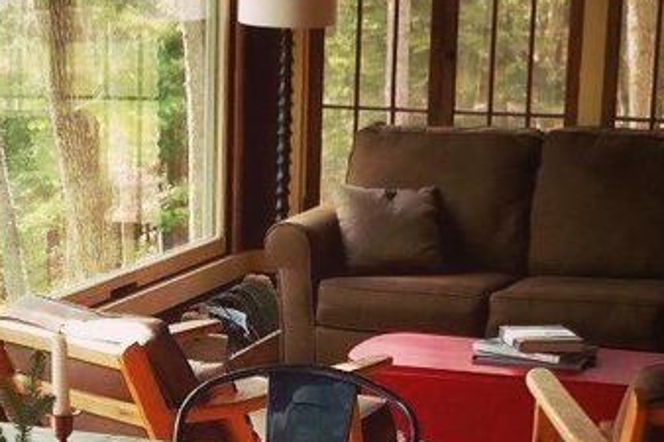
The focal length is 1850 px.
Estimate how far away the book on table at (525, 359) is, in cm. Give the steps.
Endpoints: (473, 350), (595, 362)
Actual size: about 38.9 cm
Apparent size = sqrt((595 - 473)^2 + (362 - 350)^2) = 123 px
Distance = focal length * actual size / apparent size = 1850 * 38.9 / 123 = 585.1 cm
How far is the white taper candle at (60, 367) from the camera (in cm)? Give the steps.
Endpoints: (58, 329), (62, 415)
Actual size: about 12.4 cm
Apparent size = sqrt((62 - 58)^2 + (415 - 329)^2) = 86 px
Distance = focal length * actual size / apparent size = 1850 * 12.4 / 86 = 266.7 cm
